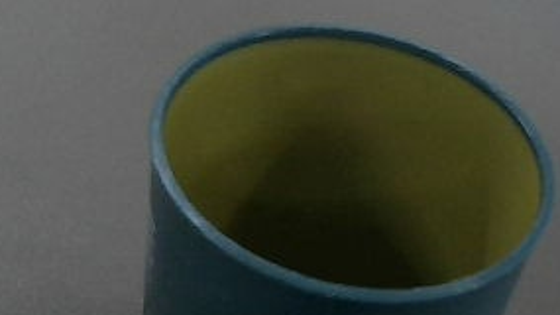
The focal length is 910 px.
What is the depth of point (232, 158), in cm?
21.8
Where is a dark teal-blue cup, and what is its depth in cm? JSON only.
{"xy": [356, 195], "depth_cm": 23.5}
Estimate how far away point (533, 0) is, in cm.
45.2
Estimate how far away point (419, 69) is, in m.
0.213
